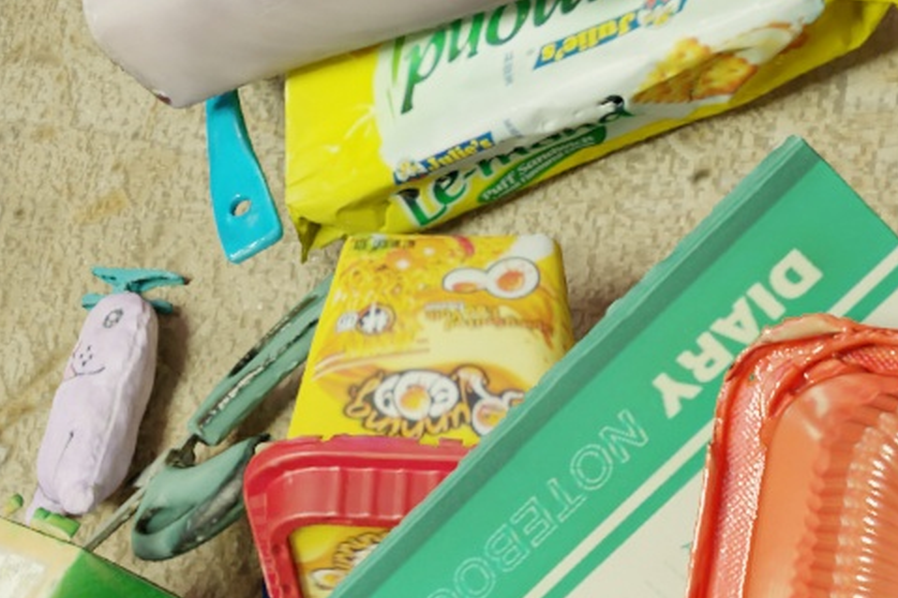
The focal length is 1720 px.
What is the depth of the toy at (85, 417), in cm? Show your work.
Edge pixels: (132, 292), (68, 517)
True span ≈ 10.1 cm
Span in pixels = √((132 − 68)² + (517 − 292)²) = 234 px
Distance from the camera = focal length × true span / span in pixels = 1720 × 10.1 / 234 = 74.2 cm
